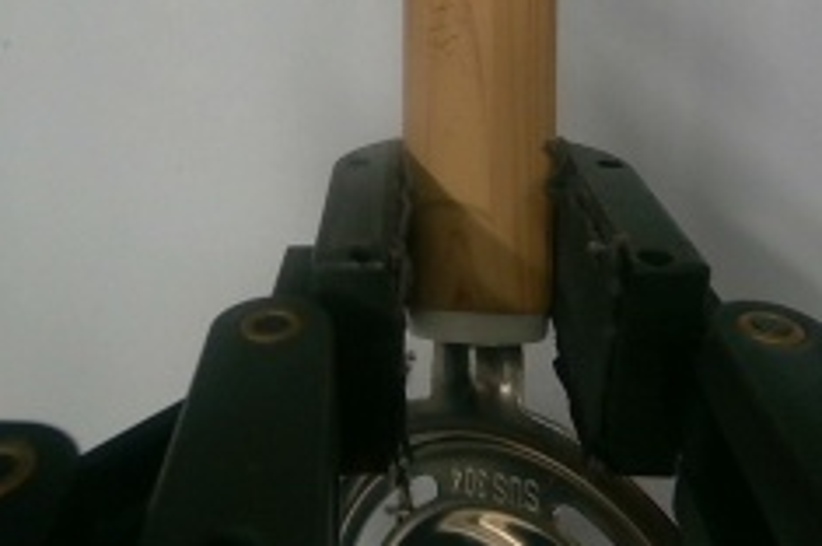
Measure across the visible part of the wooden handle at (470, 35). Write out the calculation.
Physical size ≈ 2.1 cm
Edges: (407, 35), (554, 35)
Apparent size = 554 − 407 = 147 px
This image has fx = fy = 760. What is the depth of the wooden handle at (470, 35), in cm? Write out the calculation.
Depth = focal length × physical size / apparent size = 760 × 2.1 / 147 = 10.9 cm
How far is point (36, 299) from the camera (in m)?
0.184
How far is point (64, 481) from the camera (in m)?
0.057
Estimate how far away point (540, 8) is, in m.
0.107
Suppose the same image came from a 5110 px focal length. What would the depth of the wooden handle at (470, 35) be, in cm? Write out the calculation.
Depth = focal length × physical size / apparent size = 5110 × 2.1 / 147 = 73.0 cm
